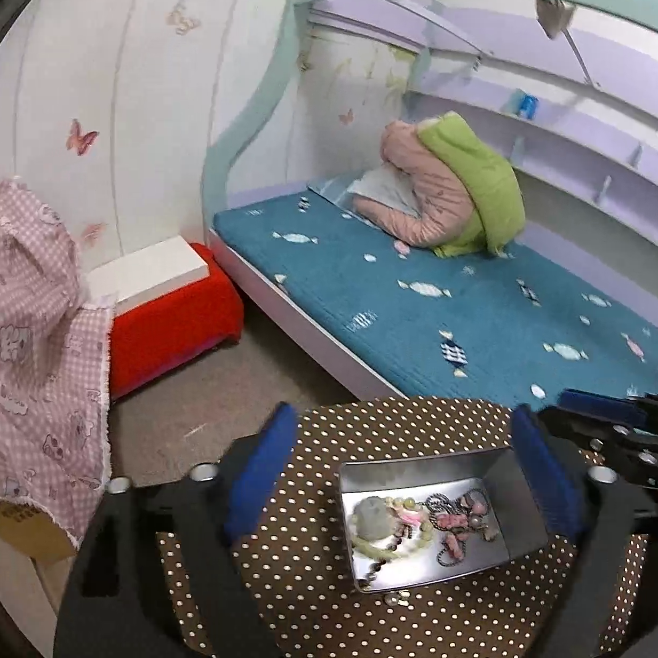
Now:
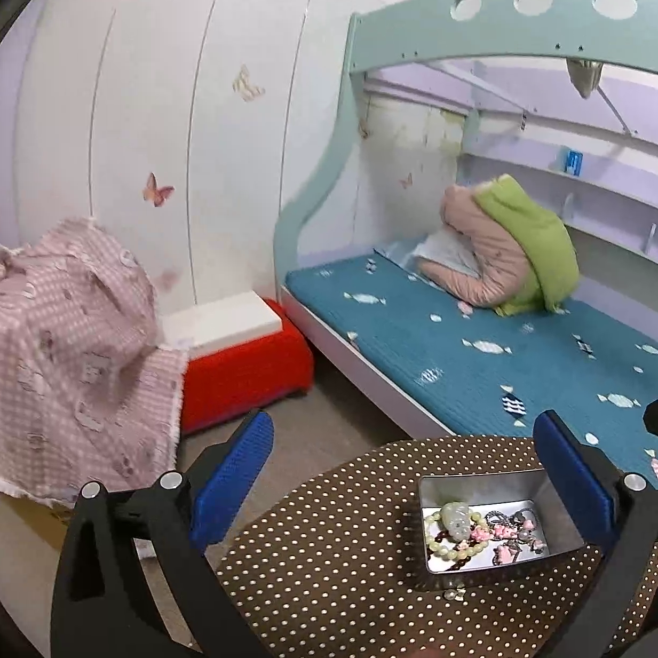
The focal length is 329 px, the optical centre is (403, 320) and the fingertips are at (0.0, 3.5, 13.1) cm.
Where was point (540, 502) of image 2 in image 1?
[491, 480]
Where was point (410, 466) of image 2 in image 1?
[334, 439]
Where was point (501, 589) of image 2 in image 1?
[451, 589]
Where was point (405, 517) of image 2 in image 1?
[330, 505]
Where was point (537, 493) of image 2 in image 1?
[488, 470]
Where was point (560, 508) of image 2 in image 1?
[518, 493]
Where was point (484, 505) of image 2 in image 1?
[423, 486]
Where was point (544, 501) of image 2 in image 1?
[497, 479]
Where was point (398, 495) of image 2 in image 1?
[321, 476]
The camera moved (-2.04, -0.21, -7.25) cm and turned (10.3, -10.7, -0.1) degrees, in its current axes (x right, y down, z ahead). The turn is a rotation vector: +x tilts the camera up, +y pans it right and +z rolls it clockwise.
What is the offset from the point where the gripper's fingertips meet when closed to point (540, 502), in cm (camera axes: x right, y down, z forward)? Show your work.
In image 1: (491, 480)
Lens distortion: too large to triangulate
Depth by eye ≈ 28.9 cm
Right of the camera ≈ 14.6 cm
Down from the camera ≈ 19.5 cm
Offset = (right, down, depth) − fingertips = (14.6, 19.5, 28.9) − (0.0, 3.5, 13.1) = (14.6, 16.0, 15.8) cm
Between the fingers? no
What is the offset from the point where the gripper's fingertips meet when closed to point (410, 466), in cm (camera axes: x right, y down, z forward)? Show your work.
In image 1: (334, 439)
Lens distortion: too large to triangulate
Depth by eye ≈ 34.5 cm
Right of the camera ≈ 0.8 cm
Down from the camera ≈ 16.5 cm
Offset = (right, down, depth) − fingertips = (0.8, 16.5, 34.5) − (0.0, 3.5, 13.1) = (0.8, 13.0, 21.4) cm
Between the fingers? no
